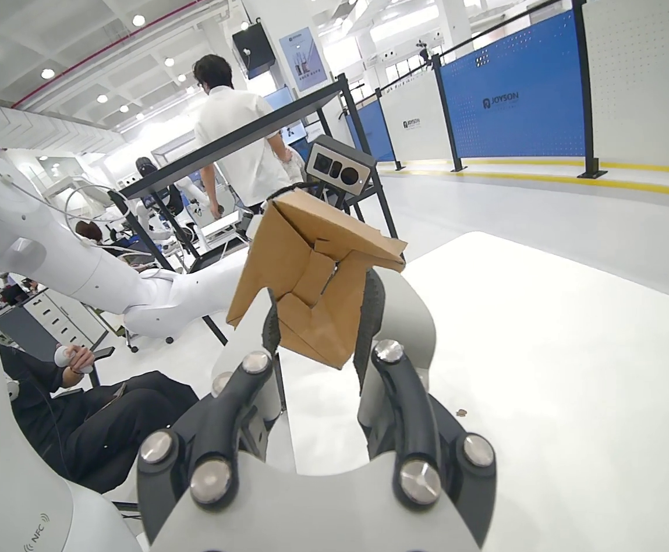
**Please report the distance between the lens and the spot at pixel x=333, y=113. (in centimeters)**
Around 323.2 centimeters

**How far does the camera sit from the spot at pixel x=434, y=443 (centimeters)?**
Around 6.6 centimeters

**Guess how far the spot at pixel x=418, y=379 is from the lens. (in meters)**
Around 0.076 meters

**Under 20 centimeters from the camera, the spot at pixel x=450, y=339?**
No

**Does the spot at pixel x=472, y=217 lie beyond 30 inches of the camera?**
Yes

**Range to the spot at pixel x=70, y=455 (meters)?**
Around 0.749 meters

